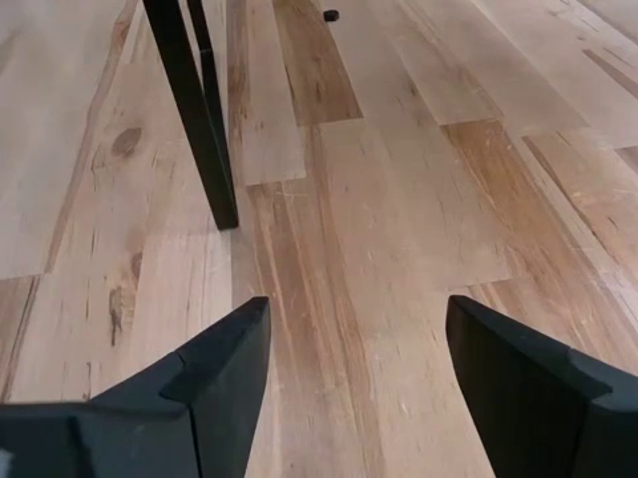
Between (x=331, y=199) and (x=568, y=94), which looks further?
(x=568, y=94)

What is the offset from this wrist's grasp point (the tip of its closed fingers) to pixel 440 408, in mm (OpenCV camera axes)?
(32, 42, 43)

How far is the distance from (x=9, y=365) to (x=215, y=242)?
0.097 metres

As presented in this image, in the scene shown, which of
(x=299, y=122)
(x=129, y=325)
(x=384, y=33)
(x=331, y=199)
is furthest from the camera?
(x=384, y=33)

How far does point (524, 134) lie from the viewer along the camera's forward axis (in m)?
0.252

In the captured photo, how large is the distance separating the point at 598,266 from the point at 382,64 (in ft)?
0.665

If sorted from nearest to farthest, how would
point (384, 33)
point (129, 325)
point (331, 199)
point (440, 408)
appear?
point (440, 408), point (129, 325), point (331, 199), point (384, 33)

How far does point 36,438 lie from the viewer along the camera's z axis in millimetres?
35

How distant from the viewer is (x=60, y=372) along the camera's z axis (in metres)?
0.169

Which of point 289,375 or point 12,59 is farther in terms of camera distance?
point 12,59

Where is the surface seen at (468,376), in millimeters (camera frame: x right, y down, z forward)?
(33, 30, 93)

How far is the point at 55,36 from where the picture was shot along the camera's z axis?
37.2 cm

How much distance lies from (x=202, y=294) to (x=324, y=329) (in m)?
0.057

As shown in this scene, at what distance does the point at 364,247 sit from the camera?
20.3 centimetres

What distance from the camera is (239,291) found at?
0.191m

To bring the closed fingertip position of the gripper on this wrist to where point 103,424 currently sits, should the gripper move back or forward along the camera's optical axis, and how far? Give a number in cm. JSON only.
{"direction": "back", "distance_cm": 7.1}

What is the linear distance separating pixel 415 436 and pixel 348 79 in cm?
23.8

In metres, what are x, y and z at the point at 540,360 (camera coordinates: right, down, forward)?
(0.036, 0.020, 0.070)

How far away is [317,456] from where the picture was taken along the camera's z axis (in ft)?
0.475

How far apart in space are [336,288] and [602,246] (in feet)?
0.408

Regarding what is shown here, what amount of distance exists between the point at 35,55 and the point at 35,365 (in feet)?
0.965

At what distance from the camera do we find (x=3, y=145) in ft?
0.887

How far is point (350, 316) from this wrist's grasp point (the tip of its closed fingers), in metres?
0.072

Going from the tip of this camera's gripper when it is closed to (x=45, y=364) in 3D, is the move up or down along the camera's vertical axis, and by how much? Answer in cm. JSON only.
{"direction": "down", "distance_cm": 3.2}

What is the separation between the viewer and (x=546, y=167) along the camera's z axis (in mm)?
232

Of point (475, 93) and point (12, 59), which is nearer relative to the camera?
point (475, 93)

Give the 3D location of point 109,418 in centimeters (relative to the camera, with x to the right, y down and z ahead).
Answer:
(-1.9, 1.6, 3.9)
